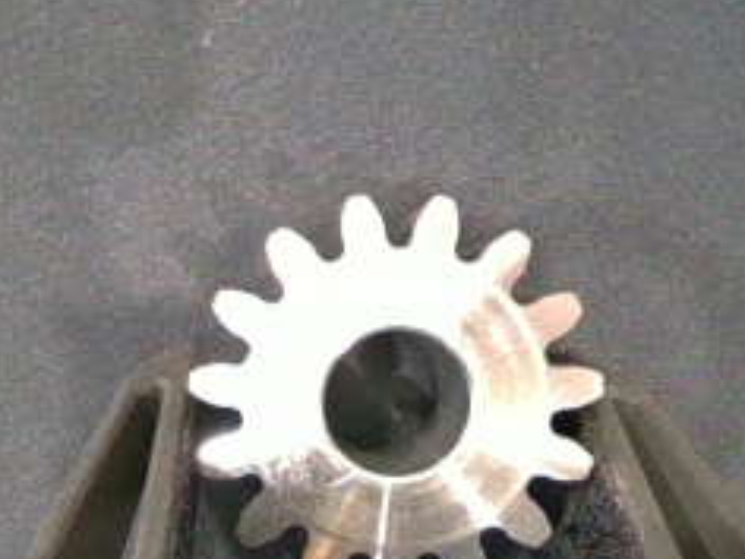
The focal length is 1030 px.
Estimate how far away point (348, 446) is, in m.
0.12
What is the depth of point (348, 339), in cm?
10.9
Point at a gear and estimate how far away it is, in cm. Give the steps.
Location: (370, 468)
Endpoints: (200, 456), (543, 356)
Size in the image = sqrt((543 - 200)**2 + (456 - 356)**2) = 357 px
Real size ~ 3.8 cm
Distance = focal length * real size / size in the image = 1030 * 3.8 / 357 = 11.0 cm
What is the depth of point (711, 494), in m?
0.10
